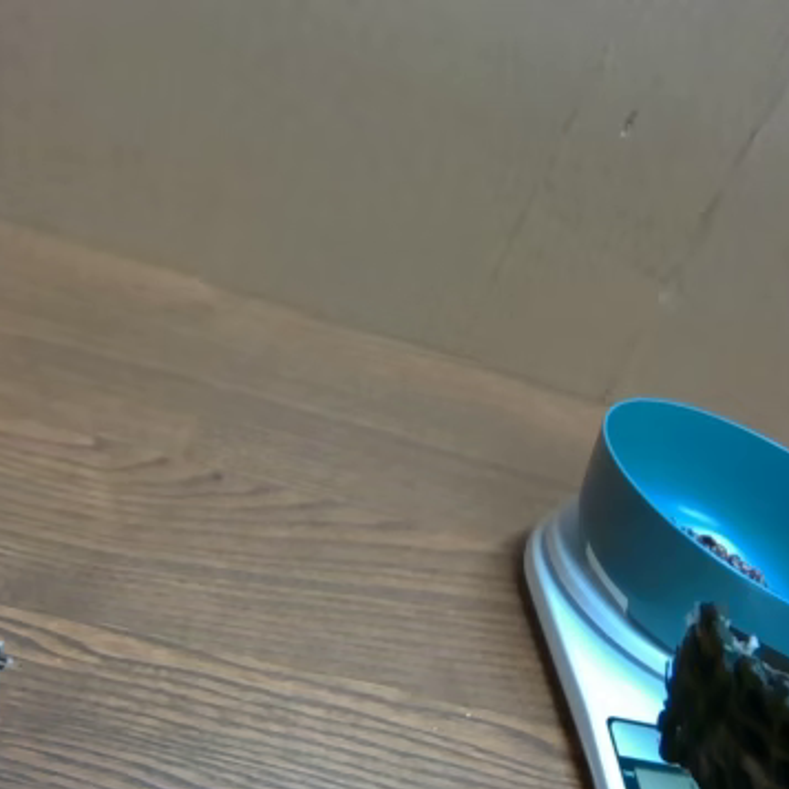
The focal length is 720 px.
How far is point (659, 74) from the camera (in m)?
0.533
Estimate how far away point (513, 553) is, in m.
0.420
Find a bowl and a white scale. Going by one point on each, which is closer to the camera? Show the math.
Bowl: pixel (697, 485), depth ≈ 42.5 cm
White scale: pixel (608, 659), depth ≈ 33.3 cm
Depths: 33.3 < 42.5
Closer: white scale
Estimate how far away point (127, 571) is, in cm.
31.5
